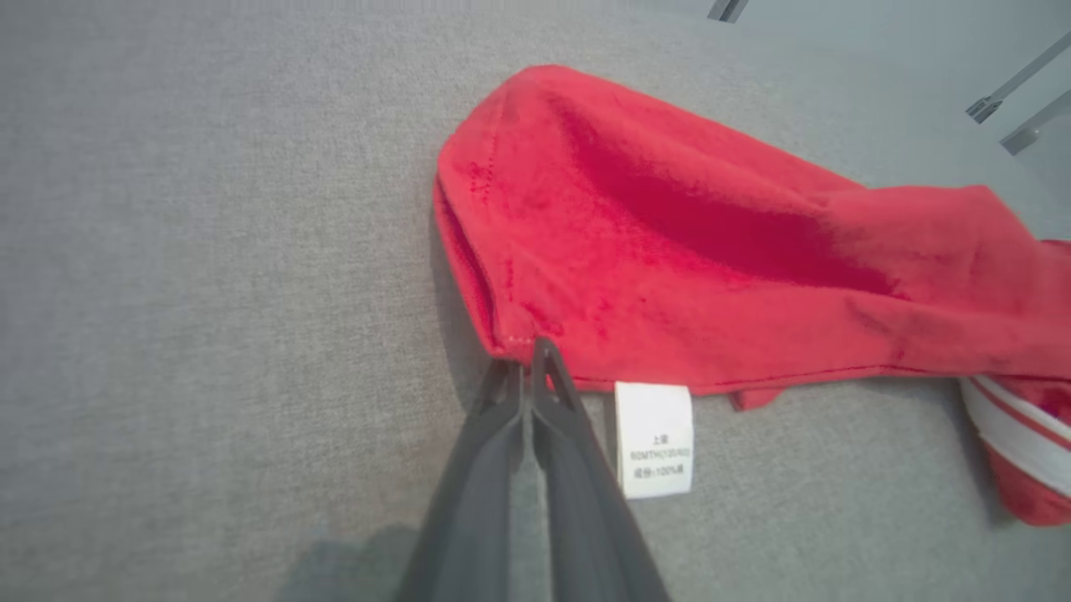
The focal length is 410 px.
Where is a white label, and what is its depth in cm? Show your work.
Pixel: (653, 440)
Edges: (653, 385), (656, 497)
Size in the image = sqrt((656 - 653)^2 + (497 - 385)^2) = 112 px
Actual size ≈ 3.3 cm
Distance from the camera = focal length * actual size / size in the image = 410 * 3.3 / 112 = 12.1 cm
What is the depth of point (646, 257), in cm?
15.0
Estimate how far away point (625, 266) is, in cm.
14.6
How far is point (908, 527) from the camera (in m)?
0.15
